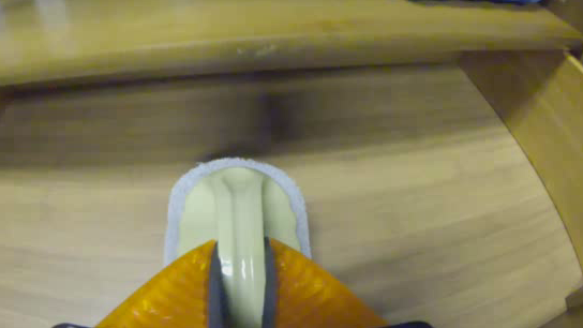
Checking: how far is the wooden countertop near [194, 27] from my camera right now, in mm? A rough figure will do. Digits only. 152
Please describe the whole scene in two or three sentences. Two orange gripper fingers with dark inner edges reach in from the bottom of the view and close around the glossy, pale handle of a rounded object with a light grey, fuzzy-looking rim. Behind it is a light brown wood-grain surface, with a wooden ledge running across the top and a wooden panel along the right side. The image is somewhat blurry, and a shadow falls on the wood beneath the ledge.
The wooden countertop near [194, 27] is how far from pixel [540, 154], in mm? A rough figure will do. Digits only. 289
Not the pixel distance, the real one: how far is pixel [109, 133] from pixel [29, 98], in mm? A rough figure will do. Digits only. 134
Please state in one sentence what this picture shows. The picture shows a gripper with orange fingers holding the pale handle of a flat, rounded object against a wooden surface.
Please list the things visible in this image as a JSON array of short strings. ["orange gripper fingers", "pale cream object with a handle and a light grey rim", "wood-grain surface", "wooden ledge", "wooden side panel"]
